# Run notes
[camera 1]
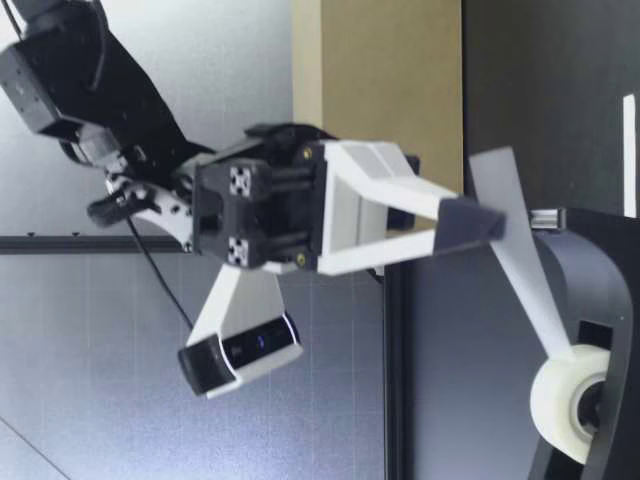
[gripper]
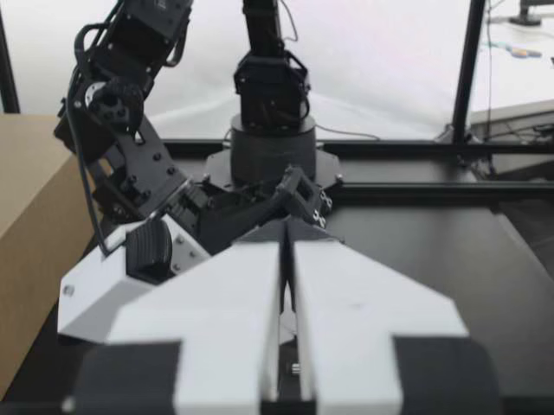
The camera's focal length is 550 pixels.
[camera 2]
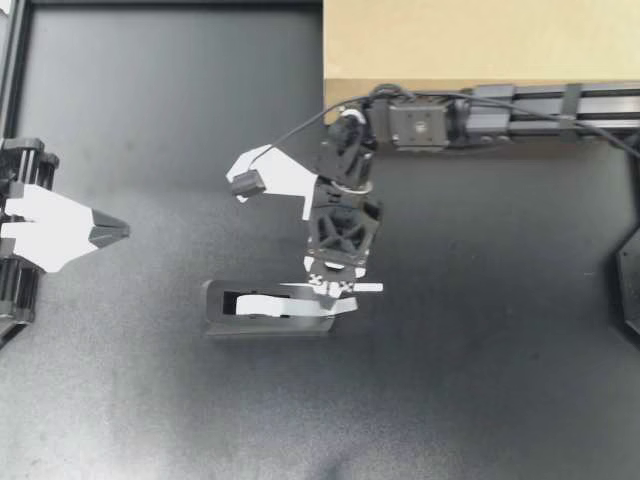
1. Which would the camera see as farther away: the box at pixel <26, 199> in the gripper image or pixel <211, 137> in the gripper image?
Pixel <211, 137> in the gripper image.
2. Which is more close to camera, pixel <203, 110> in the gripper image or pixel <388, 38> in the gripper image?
Pixel <388, 38> in the gripper image.
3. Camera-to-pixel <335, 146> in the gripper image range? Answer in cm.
Around 90.4 cm.
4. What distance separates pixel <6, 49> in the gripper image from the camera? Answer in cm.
Around 83.8 cm.
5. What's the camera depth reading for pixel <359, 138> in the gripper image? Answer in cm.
Around 96.5 cm.
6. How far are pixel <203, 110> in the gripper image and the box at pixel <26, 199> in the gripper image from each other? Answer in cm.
Around 60.8 cm.
